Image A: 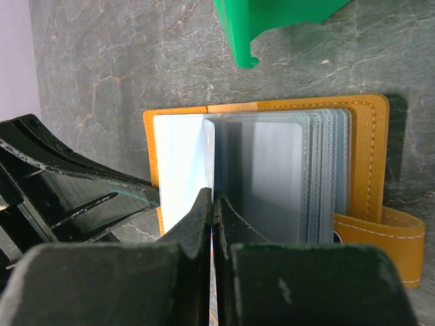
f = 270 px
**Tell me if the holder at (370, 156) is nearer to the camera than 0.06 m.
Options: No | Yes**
No

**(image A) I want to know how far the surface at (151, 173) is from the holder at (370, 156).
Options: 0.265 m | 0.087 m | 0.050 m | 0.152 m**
0.152 m

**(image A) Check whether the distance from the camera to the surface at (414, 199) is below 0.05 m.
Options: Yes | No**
No

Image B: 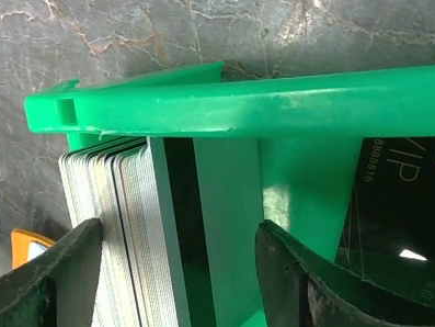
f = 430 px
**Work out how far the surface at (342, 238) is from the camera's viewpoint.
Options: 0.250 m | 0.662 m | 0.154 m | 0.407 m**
0.154 m

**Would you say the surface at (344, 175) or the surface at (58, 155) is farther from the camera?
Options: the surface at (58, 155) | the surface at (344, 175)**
the surface at (58, 155)

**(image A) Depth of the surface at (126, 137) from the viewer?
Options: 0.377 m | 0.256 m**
0.256 m

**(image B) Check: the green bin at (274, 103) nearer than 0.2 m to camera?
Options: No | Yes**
Yes

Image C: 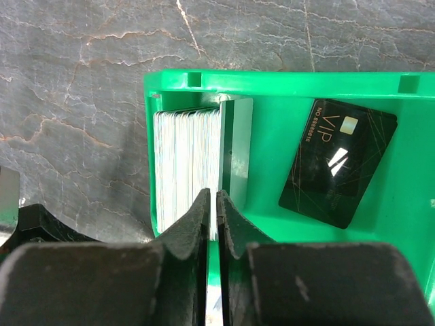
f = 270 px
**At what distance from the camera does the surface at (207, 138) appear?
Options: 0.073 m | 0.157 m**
0.157 m

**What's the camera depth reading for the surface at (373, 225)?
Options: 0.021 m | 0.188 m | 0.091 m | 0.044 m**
0.188 m

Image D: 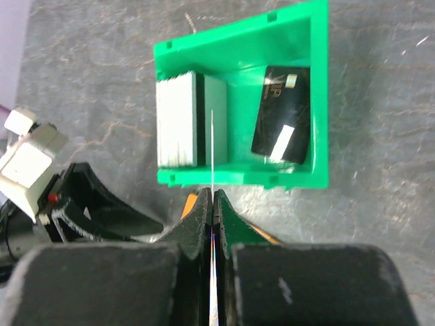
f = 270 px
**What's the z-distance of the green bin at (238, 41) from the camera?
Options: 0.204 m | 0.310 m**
0.204 m

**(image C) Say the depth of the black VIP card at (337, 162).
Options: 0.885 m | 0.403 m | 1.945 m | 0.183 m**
0.183 m

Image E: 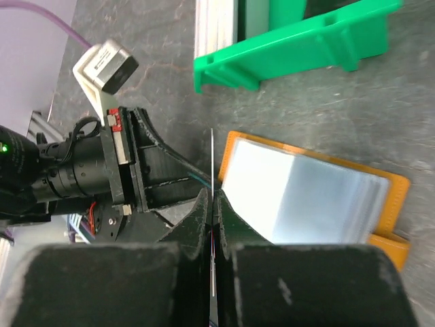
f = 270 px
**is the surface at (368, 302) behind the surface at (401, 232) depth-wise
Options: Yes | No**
No

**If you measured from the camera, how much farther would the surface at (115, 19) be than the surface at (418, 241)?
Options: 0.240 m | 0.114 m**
0.240 m

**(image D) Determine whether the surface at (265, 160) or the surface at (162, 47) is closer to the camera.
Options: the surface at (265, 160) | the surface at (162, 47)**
the surface at (162, 47)

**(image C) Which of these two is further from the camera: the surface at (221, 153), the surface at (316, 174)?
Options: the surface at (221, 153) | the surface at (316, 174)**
the surface at (316, 174)

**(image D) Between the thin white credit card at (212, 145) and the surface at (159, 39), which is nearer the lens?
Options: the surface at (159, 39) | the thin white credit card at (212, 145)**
the thin white credit card at (212, 145)

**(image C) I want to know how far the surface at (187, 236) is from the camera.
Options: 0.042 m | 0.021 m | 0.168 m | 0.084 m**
0.084 m

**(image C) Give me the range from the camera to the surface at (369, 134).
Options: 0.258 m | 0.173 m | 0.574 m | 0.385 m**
0.173 m

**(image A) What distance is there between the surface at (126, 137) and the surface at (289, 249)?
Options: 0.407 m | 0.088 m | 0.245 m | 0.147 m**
0.245 m

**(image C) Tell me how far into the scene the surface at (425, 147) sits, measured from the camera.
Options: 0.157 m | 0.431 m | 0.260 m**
0.157 m

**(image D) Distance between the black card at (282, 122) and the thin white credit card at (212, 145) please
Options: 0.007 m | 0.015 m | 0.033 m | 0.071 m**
0.071 m

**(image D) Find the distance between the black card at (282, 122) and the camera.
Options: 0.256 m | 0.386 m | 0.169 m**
0.256 m

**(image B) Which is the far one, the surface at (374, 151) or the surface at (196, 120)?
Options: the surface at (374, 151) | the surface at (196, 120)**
the surface at (374, 151)

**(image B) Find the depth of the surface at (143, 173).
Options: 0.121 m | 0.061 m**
0.121 m

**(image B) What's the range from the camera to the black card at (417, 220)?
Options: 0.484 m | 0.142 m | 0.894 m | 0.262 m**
0.142 m

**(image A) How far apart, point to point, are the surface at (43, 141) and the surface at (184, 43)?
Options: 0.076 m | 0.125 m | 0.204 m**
0.125 m

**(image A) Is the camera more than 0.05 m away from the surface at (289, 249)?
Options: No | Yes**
No

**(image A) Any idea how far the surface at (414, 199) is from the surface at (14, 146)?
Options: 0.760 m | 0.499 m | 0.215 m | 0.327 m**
0.215 m

